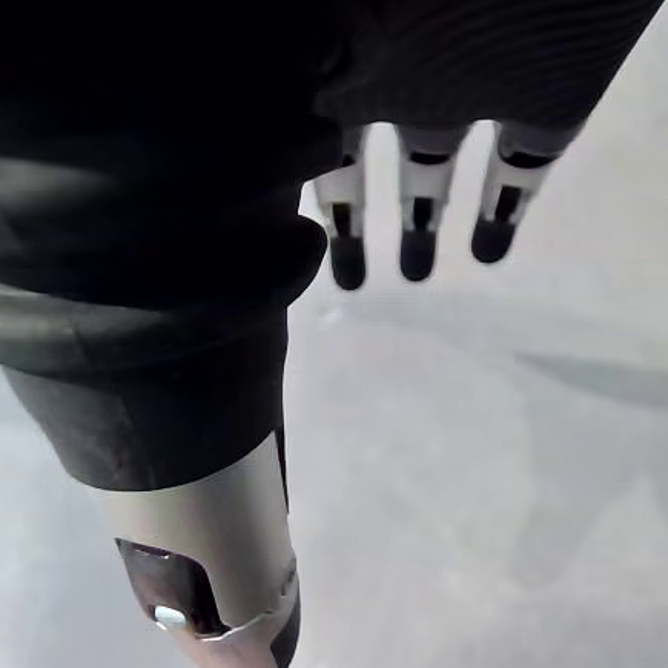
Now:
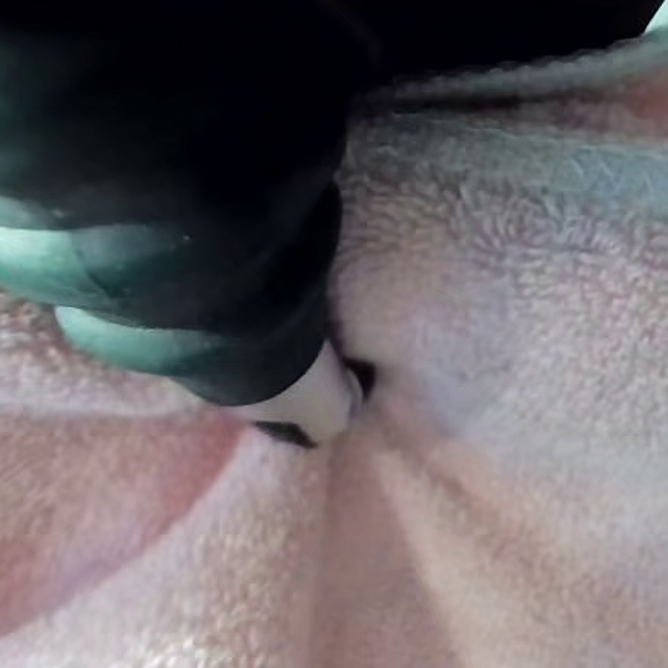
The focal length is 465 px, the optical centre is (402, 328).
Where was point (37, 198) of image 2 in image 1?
on the gripper
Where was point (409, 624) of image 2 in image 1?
out of view
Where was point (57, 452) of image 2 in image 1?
out of view
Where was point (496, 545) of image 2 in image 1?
out of view
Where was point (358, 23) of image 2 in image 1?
on the gripper
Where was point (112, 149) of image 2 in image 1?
on the gripper
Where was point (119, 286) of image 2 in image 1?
on the gripper
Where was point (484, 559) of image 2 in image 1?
out of view
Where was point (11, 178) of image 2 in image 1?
on the gripper
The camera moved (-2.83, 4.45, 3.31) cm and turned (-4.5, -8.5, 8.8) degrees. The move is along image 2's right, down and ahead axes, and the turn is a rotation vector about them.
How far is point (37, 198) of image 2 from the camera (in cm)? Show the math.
In image 1: it moves with the camera, so can't triangulate
Depth ≈ 4.5 cm
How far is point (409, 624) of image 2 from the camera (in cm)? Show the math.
In image 1: out of view, so can't triangulate
Depth ≈ 10.4 cm
